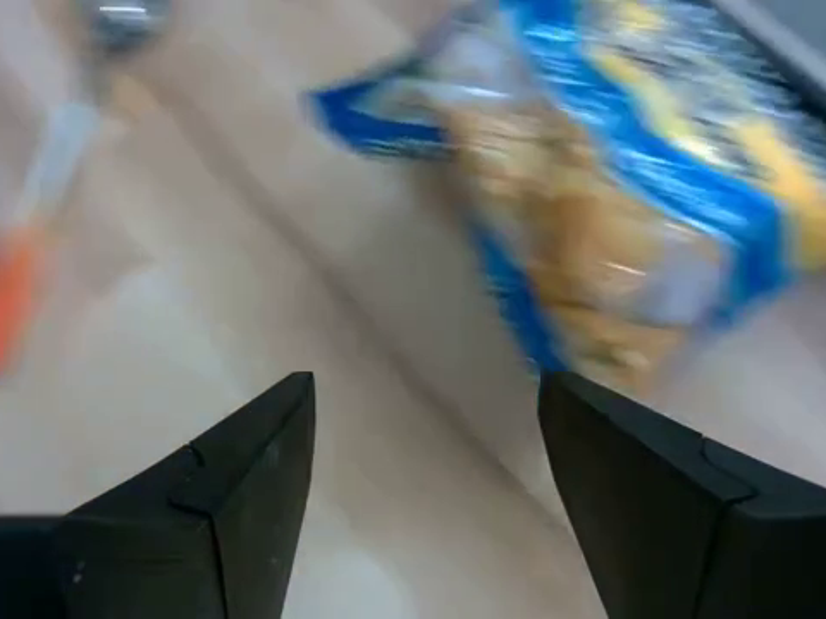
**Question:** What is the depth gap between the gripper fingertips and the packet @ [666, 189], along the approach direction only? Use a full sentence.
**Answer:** To be level with the packet, the gripper must still advance 0.045m.

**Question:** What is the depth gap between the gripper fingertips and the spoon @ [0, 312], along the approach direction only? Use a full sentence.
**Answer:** To be level with the spoon @ [0, 312], the gripper must still advance 0.097m.

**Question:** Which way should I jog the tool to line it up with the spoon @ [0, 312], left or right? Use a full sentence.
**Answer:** The lateral correction needed for the spoon @ [0, 312] is to the left.

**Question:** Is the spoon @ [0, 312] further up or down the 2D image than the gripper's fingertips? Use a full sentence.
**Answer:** The spoon @ [0, 312] is further up in the 2D image.

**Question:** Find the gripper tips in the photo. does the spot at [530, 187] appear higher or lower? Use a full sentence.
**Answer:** In the photo, the spot at [530, 187] appears higher than the gripper tips.

